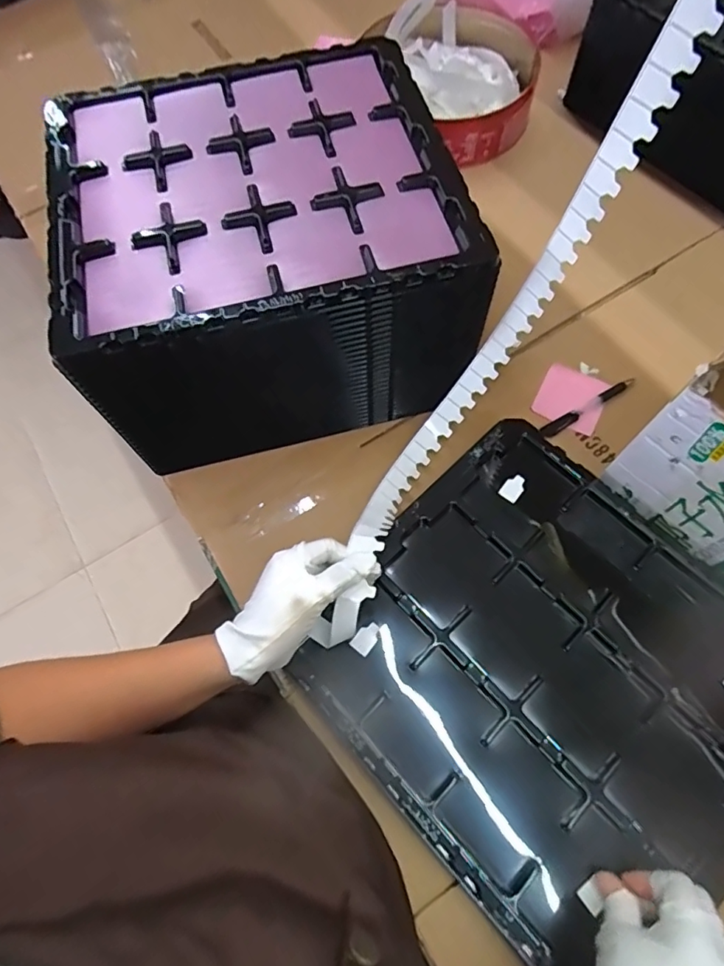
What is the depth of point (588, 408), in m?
0.61
